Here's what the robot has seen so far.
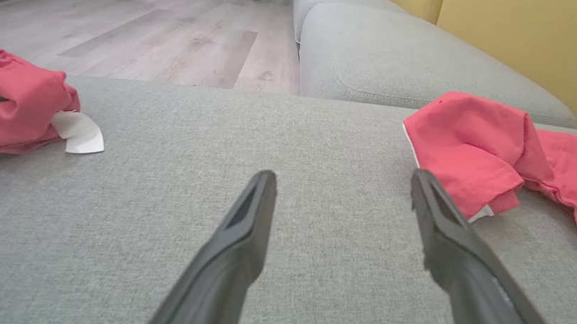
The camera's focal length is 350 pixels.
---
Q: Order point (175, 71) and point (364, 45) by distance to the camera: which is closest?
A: Point (364, 45)
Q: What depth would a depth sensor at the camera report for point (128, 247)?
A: 21.0 cm
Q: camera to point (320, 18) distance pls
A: 121.5 cm
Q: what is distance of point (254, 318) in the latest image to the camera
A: 17.7 cm
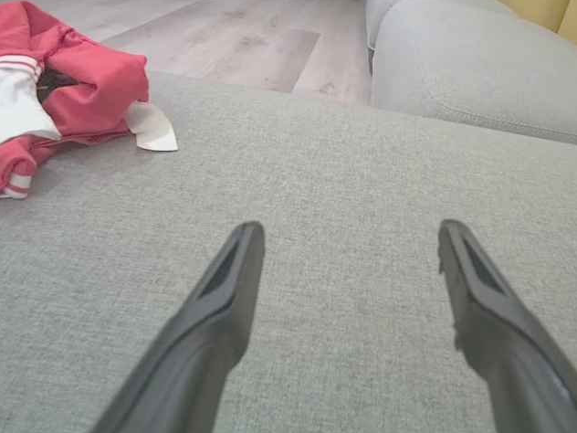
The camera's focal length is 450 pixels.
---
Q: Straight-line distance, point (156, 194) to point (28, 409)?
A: 12.8 cm
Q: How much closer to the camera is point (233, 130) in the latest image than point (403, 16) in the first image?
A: 97.5 cm
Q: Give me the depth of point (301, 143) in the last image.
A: 33.9 cm
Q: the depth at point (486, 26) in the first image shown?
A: 110.3 cm
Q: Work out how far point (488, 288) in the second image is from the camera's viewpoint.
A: 7.8 cm
